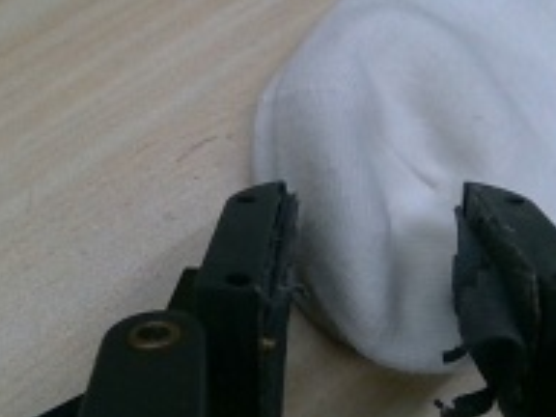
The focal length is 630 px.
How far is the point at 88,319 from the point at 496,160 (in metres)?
0.074

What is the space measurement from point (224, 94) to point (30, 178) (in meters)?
0.041

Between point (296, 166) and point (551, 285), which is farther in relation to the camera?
point (296, 166)

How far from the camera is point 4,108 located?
5.01 inches

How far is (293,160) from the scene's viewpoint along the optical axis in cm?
9.8

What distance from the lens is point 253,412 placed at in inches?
2.84

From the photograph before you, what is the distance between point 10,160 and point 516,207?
0.092m

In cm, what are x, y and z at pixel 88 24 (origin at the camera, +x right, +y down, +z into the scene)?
(-4.1, -4.0, 13.8)

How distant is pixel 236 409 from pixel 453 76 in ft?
0.214

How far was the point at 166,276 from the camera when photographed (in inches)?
4.46

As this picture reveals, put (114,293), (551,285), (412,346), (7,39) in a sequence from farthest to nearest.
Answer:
(7,39) → (114,293) → (412,346) → (551,285)

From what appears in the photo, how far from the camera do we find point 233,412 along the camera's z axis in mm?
73

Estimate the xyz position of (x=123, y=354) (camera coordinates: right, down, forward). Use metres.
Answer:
(-0.016, 0.015, 0.066)

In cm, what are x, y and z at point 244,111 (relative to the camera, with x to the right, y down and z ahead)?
(-0.7, -2.0, 13.0)

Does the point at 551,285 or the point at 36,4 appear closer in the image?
the point at 551,285

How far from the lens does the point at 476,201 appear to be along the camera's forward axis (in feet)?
0.294

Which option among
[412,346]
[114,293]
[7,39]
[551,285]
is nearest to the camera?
[551,285]

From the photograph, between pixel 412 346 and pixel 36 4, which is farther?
pixel 36 4

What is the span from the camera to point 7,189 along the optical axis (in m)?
0.119

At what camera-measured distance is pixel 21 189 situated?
4.70 inches

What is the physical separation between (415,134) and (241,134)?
39mm

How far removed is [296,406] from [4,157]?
7.2 cm

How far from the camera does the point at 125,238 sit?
0.381 feet
